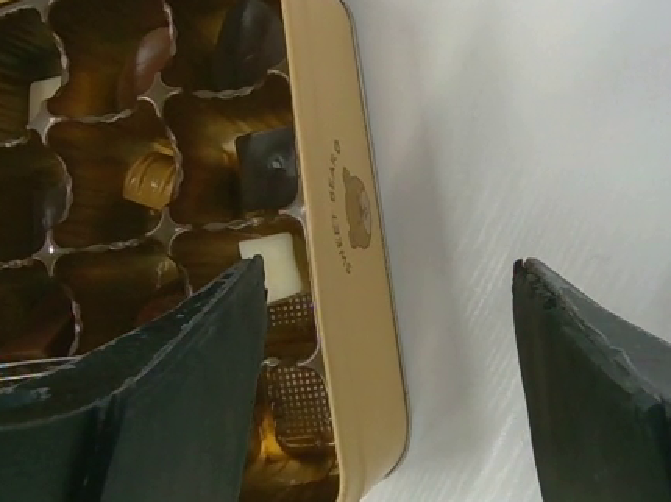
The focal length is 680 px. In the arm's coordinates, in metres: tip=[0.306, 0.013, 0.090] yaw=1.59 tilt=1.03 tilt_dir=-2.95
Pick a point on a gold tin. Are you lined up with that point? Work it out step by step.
Gold tin: at (92, 267)
Going straight down, the gripper lands at: (457, 272)
Offset right in the image ~ -0.110 m
Offset up in the image ~ 0.001 m
Image right, in the arm's axes = (cos(yaw), sin(yaw)) = (cos(1.59), sin(1.59)) = (-0.019, 1.000)
Image up, in the arm's axes = (-sin(yaw), cos(yaw)) = (-1.000, -0.019)
Move = offset right * image right + offset up * image up = -0.110 * (-0.019, 1.000) + 0.001 * (-1.000, -0.019) = (0.001, -0.110) m
Goal = tip + move = (0.306, 0.013) + (0.001, -0.110) = (0.307, -0.097) m
Length of the move = sqrt(0.001**2 + (-0.110)**2) = 0.110 m
Lined up (within 0.02 m)? 0.110 >= 0.02, so no
